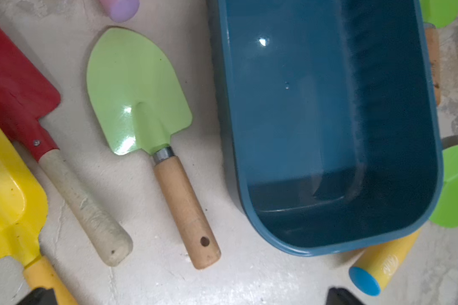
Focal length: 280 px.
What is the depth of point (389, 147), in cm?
24.4
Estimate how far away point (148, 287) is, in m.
0.227
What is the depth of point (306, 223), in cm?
24.4
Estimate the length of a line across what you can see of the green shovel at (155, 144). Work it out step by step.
True size ≈ 18.9 cm
Opposite edges: (108, 28), (206, 267)
Apparent size = √((206 − 108)² + (267 − 28)²) = 258 px
